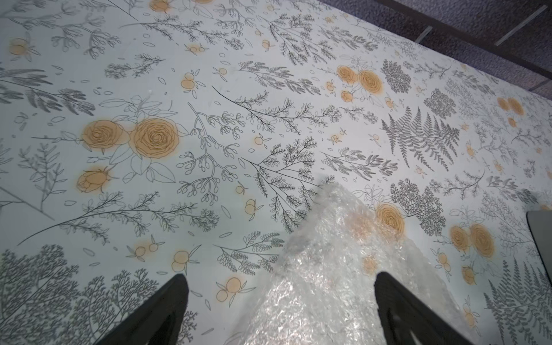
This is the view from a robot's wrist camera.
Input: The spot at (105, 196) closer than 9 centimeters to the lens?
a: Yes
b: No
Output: b
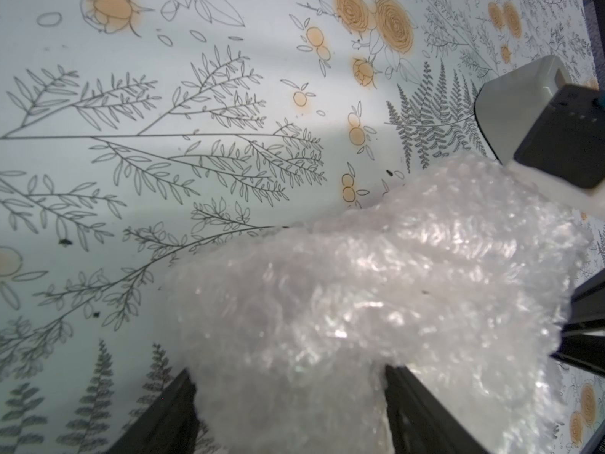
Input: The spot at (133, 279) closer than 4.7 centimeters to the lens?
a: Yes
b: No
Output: b
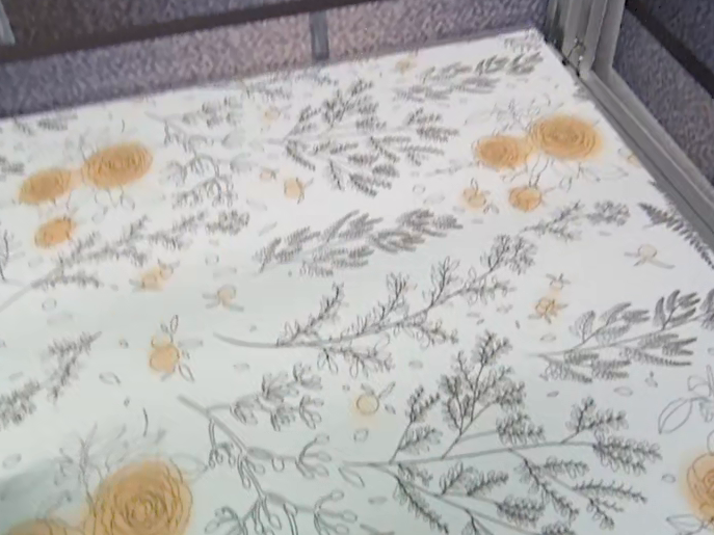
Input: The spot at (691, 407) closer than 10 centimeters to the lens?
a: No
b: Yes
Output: a
